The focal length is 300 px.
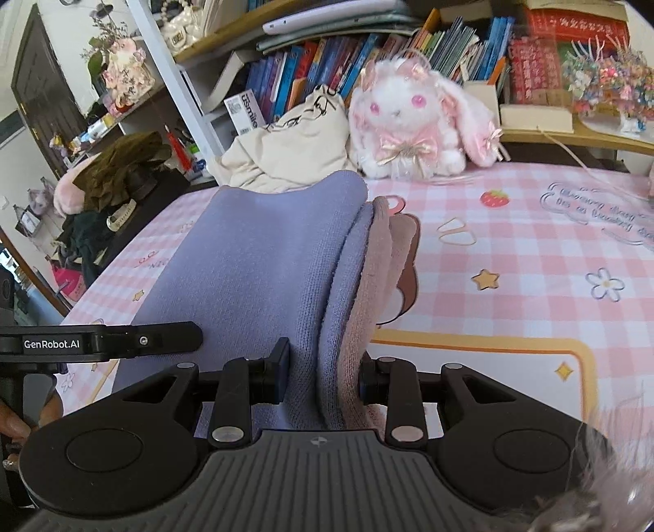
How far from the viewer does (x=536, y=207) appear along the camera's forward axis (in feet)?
0.943

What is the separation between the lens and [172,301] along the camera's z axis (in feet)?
0.565

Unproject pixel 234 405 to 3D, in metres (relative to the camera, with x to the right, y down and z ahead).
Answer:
(-0.020, 0.032, 0.067)

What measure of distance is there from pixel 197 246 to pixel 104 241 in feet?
2.271

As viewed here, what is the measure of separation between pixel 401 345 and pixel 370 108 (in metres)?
0.316

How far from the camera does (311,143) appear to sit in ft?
1.625

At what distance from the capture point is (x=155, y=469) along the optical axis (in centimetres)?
4.1

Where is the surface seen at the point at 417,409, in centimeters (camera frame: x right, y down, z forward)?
(2.5, 3.3, 6.5)

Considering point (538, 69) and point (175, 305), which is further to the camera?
point (538, 69)

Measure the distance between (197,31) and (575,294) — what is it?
719 mm

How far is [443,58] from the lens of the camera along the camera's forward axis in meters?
0.378

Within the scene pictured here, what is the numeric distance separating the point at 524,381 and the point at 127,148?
36.83 inches

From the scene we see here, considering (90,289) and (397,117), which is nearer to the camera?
(397,117)

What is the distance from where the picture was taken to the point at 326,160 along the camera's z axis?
0.478 meters

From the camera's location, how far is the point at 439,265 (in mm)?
280

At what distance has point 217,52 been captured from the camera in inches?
21.87

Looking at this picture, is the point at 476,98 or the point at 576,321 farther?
the point at 476,98
